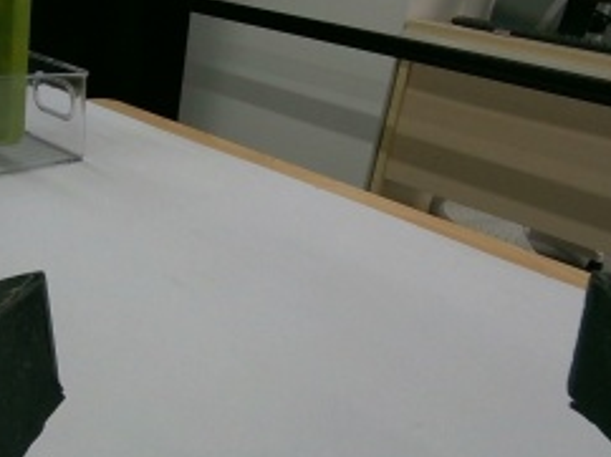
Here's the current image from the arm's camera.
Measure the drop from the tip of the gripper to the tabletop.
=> I'd estimate 10.7cm.
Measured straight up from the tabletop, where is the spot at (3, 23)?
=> Its height is 10.2cm.
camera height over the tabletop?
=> It's 16.1cm up.
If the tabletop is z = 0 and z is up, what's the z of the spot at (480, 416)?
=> Its height is 0.0cm.
